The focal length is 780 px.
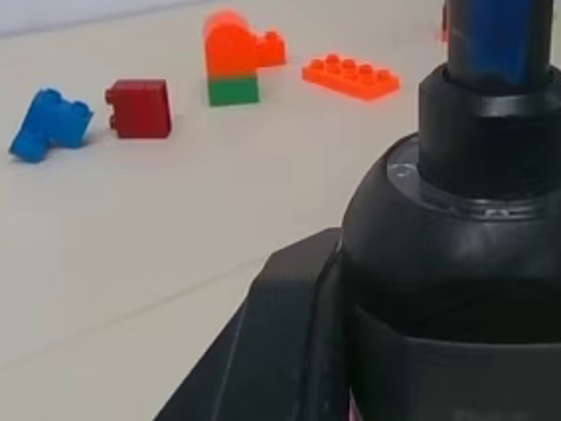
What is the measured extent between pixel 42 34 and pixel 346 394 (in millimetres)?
590

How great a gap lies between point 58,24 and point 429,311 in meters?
0.636

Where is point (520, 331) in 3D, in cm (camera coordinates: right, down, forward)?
(2.3, 1.2, 7.2)

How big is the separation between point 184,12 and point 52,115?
251mm

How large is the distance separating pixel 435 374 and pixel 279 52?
0.498 metres

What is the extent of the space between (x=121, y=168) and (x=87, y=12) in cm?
29.2

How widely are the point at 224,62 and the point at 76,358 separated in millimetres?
246

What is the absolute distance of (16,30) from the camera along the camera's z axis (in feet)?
2.122

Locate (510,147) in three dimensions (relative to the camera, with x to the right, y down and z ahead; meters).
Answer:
(0.022, -0.006, 0.073)

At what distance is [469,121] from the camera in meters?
0.073

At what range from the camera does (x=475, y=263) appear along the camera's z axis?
72mm

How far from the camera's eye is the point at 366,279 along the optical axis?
0.080 m

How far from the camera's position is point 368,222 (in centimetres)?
8.1

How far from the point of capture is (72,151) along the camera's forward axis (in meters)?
0.447

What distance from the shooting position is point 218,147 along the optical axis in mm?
443

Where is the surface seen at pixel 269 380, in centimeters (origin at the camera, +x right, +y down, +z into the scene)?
(-0.1, 1.4, 6.8)

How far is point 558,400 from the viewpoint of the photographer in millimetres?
75

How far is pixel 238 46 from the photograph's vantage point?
488 mm
